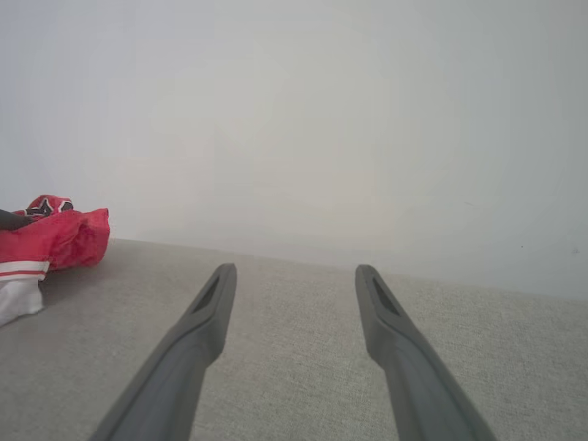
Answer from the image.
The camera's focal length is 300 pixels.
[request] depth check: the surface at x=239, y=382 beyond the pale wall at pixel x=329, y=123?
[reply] no
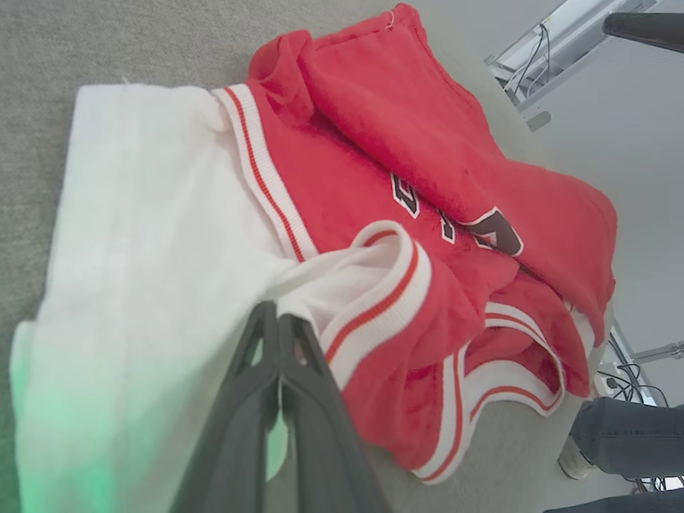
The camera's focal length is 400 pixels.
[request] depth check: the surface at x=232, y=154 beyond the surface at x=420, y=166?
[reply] no
